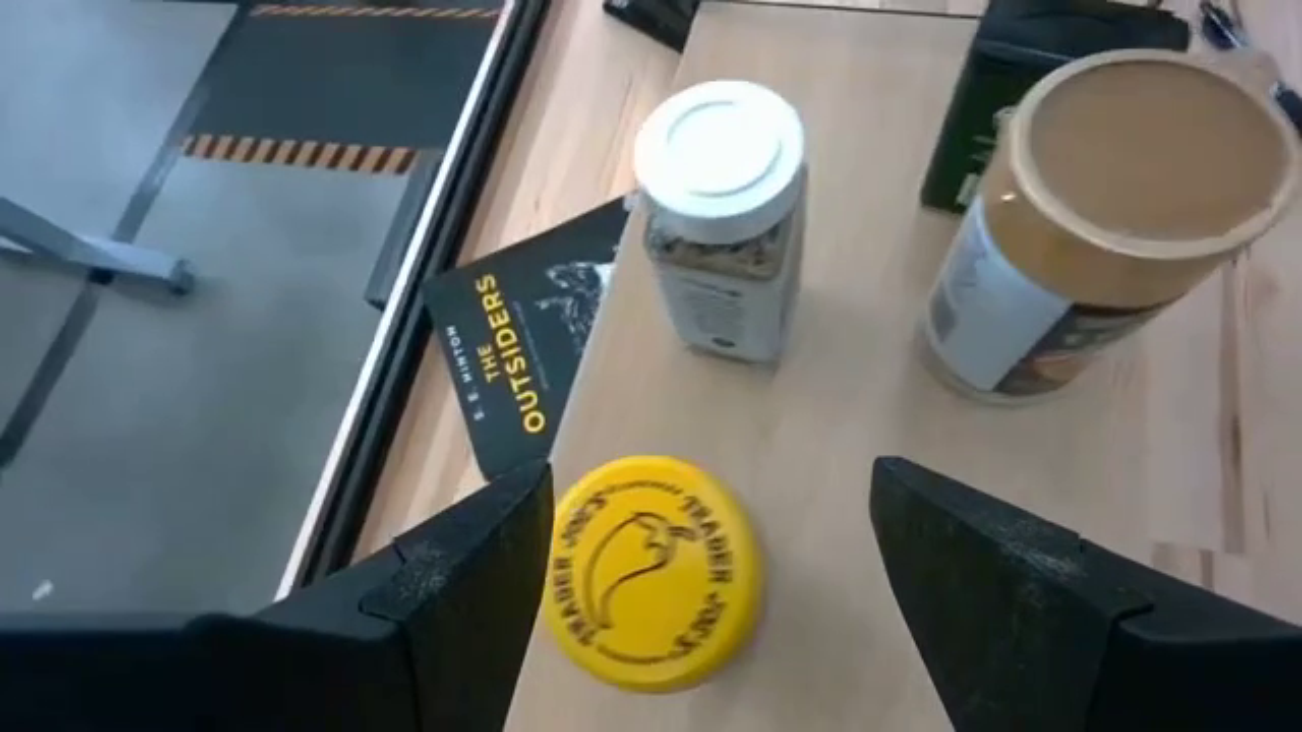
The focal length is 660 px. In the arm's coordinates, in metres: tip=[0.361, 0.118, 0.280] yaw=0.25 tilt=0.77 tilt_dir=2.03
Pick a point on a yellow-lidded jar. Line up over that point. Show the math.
Yellow-lidded jar: pixel (656, 570)
Spot straight below the gripper: (734, 520)
Offset right in the picture: about -0.017 m
Offset up in the picture: about -0.009 m
Picture right, in the arm's axes = (cos(yaw), sin(yaw)) = (cos(0.25), sin(0.25)) = (0.969, 0.247)
Picture up, in the arm's axes = (-sin(yaw), cos(yaw)) = (-0.247, 0.969)
Move = offset right * picture right + offset up * picture up = -0.017 * (0.969, 0.247) + (-0.009) * (-0.247, 0.969) = (-0.014, -0.013) m
Target = tip + move = (0.361, 0.118) + (-0.014, -0.013) = (0.347, 0.105) m
Distance to move = sqrt((-0.014)^2 + (-0.013)^2) = 0.019 m
Lined up before moving (within 0.02 m)? 0.019 < 0.02, so yes
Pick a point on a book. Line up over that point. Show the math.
Book: pixel (534, 348)
Spot straight below the gripper: (734, 520)
Offset right in the picture: about -0.141 m
Offset up in the picture: about 0.154 m
Picture right, in the arm's axes = (cos(yaw), sin(yaw)) = (cos(0.25), sin(0.25)) = (0.969, 0.247)
Picture up, in the arm's axes = (-sin(yaw), cos(yaw)) = (-0.247, 0.969)
Move = offset right * picture right + offset up * picture up = -0.141 * (0.969, 0.247) + 0.154 * (-0.247, 0.969) = (-0.175, 0.114) m
Target = tip + move = (0.361, 0.118) + (-0.175, 0.114) = (0.186, 0.232) m
Distance to move = sqrt((-0.175)^2 + 0.114^2) = 0.209 m
Lined up before moving (within 0.02 m)? 0.209 >= 0.02, so no
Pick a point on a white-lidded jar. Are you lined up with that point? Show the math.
White-lidded jar: pixel (721, 214)
Spot straight below the gripper: (734, 520)
Offset right in the picture: about 0.000 m
Offset up in the picture: about 0.076 m
Picture right, in the arm's axes = (cos(yaw), sin(yaw)) = (cos(0.25), sin(0.25)) = (0.969, 0.247)
Picture up, in the arm's axes = (-sin(yaw), cos(yaw)) = (-0.247, 0.969)
Move = offset right * picture right + offset up * picture up = 0.000 * (0.969, 0.247) + 0.076 * (-0.247, 0.969) = (-0.019, 0.074) m
Target = tip + move = (0.361, 0.118) + (-0.019, 0.074) = (0.342, 0.192) m
Distance to move = sqrt((-0.019)^2 + 0.074^2) = 0.076 m
Lined up (within 0.02 m)? 0.076 >= 0.02, so no
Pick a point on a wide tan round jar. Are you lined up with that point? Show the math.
Wide tan round jar: pixel (1101, 204)
Spot straight below the gripper: (734, 520)
Offset right in the picture: about 0.086 m
Offset up in the picture: about 0.068 m
Picture right, in the arm's axes = (cos(yaw), sin(yaw)) = (cos(0.25), sin(0.25)) = (0.969, 0.247)
Picture up, in the arm's axes = (-sin(yaw), cos(yaw)) = (-0.247, 0.969)
Move = offset right * picture right + offset up * picture up = 0.086 * (0.969, 0.247) + 0.068 * (-0.247, 0.969) = (0.067, 0.087) m
Target = tip + move = (0.361, 0.118) + (0.067, 0.087) = (0.428, 0.205) m
Distance to move = sqrt(0.067^2 + 0.087^2) = 0.110 m
Lined up (within 0.02 m)? 0.110 >= 0.02, so no
